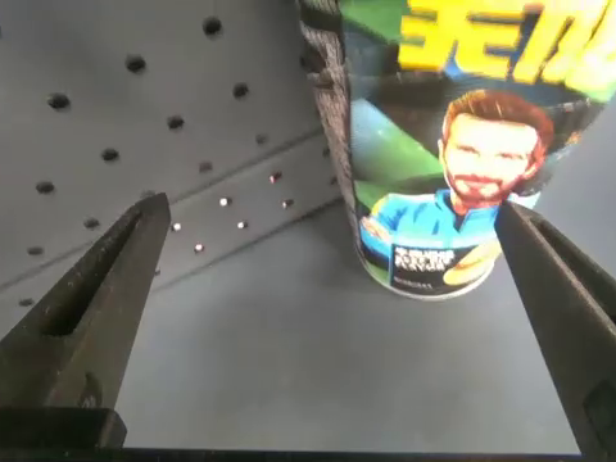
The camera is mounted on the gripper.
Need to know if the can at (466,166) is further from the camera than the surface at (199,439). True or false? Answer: False
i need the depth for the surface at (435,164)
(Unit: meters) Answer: Roughly 0.117 meters
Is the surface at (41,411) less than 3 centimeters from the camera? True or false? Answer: False
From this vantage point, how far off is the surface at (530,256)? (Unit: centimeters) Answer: Roughly 10.7 centimeters
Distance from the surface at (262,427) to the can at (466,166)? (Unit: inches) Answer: Roughly 5.4 inches
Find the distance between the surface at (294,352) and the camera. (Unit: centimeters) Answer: Roughly 19.3 centimeters
